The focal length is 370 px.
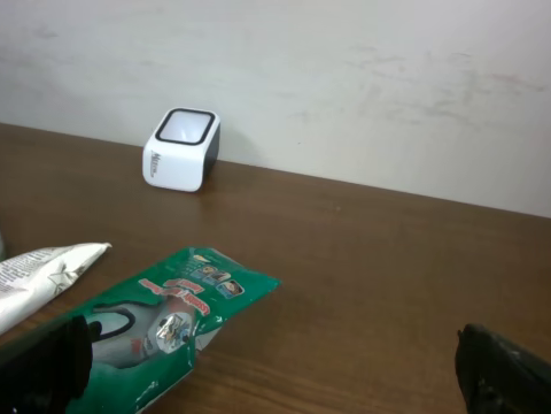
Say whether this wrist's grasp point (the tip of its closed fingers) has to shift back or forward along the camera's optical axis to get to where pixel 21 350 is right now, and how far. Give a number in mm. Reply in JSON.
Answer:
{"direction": "back", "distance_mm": 22}

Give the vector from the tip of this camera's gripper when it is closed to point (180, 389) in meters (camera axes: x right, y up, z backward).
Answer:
(-0.066, -0.099, -0.175)

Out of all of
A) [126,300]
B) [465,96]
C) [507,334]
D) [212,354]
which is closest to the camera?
[212,354]

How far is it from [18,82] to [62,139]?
138mm

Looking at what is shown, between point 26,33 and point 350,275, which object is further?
point 26,33

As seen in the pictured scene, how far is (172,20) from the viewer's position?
0.571m

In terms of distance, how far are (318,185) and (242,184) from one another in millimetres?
124

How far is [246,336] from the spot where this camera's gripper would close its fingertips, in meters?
0.240

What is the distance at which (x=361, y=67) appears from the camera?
54.5 cm

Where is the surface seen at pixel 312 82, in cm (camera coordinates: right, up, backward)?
(5.6, 19.0, -56.9)

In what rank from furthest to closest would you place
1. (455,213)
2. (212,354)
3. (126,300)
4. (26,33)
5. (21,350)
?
1. (26,33)
2. (455,213)
3. (126,300)
4. (212,354)
5. (21,350)

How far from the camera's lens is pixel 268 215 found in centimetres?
51.0

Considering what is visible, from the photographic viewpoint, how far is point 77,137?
0.694 metres

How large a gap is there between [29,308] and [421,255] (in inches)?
16.46

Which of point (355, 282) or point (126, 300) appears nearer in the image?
point (126, 300)

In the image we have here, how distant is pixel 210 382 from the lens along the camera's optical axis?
27.9cm

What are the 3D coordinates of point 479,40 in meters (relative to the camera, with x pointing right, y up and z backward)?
(0.270, 0.221, -0.498)

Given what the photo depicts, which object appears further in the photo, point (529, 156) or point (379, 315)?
point (529, 156)

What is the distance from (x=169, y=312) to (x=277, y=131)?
1.320 feet

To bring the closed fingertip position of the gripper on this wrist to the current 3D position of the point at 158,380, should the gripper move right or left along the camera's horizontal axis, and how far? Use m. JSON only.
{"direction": "left", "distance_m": 0.076}

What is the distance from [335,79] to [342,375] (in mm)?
419

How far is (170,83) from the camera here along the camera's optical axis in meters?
0.619

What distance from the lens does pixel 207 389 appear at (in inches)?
10.74

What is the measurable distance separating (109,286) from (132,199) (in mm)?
182

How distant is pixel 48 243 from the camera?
40.3cm

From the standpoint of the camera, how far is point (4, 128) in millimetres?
697

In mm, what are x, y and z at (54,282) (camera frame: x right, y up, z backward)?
(-191, -65, -315)
